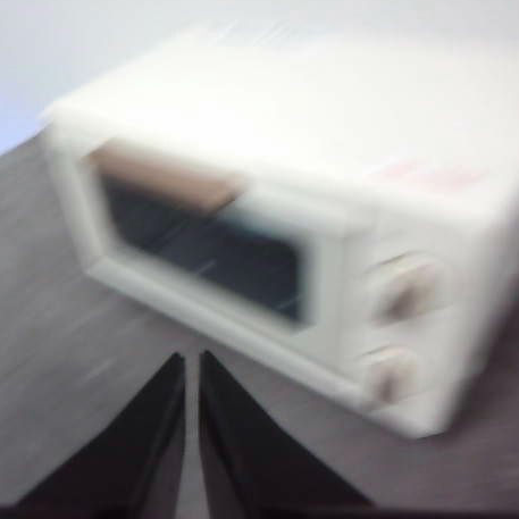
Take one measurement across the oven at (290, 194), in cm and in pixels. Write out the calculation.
Actual size ≈ 28.6 cm
Edges: (281, 373), (299, 39)
Apparent size = sqrt((299 - 281)^2 + (373 - 39)^2) = 334 px
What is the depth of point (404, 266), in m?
0.273
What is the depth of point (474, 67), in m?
0.365
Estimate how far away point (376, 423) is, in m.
0.389
